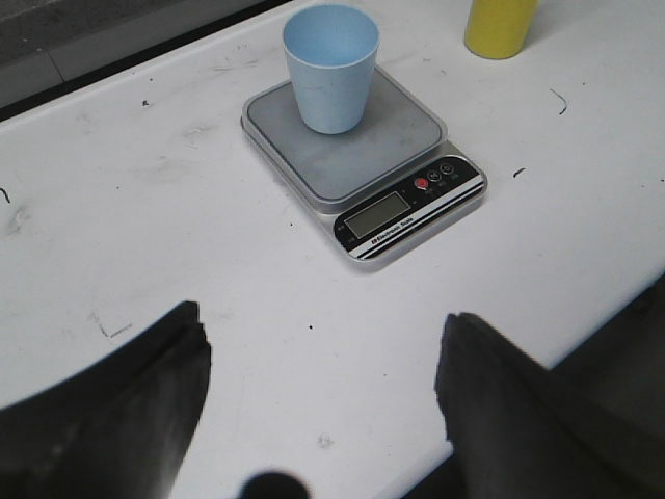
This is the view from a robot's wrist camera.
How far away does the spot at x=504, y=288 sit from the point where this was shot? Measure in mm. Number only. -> 405
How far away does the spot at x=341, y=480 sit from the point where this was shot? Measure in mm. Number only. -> 329
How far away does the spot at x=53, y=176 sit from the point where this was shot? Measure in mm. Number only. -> 473
